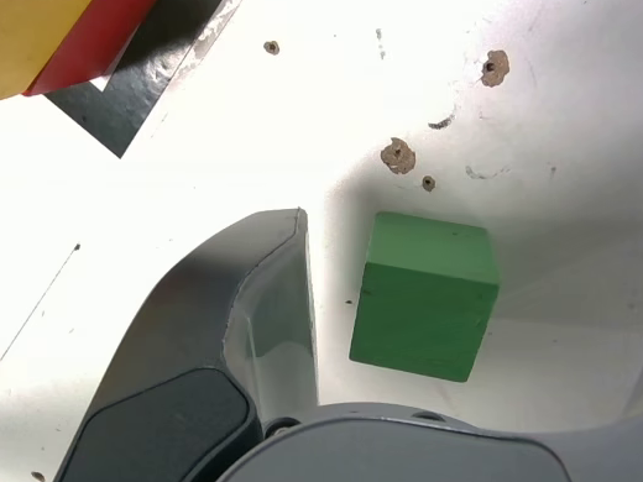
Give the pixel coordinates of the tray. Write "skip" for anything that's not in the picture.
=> skip
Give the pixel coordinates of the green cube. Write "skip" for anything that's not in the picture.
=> (425, 295)
